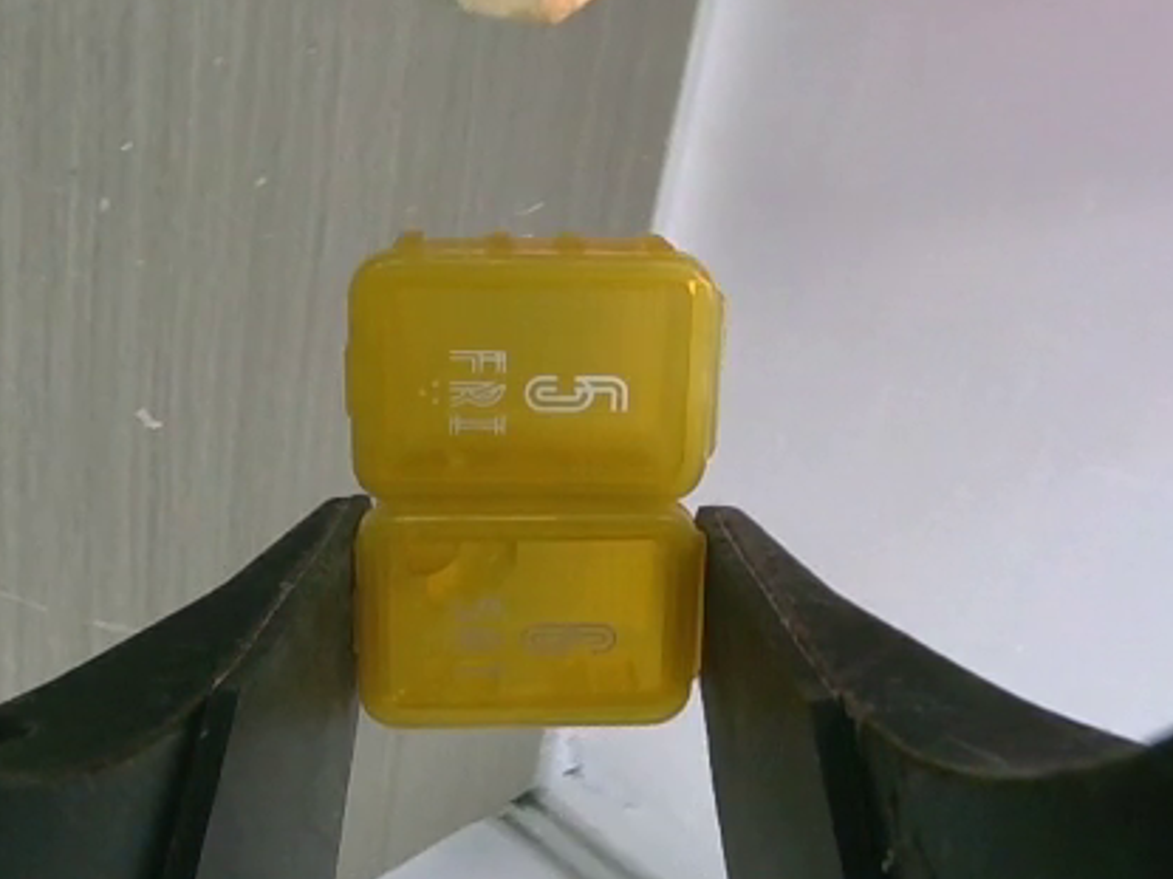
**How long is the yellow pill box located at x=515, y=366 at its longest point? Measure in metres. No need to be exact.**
0.04

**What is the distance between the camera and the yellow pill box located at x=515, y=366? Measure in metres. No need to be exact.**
0.12

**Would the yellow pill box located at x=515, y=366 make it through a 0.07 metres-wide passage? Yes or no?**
Yes

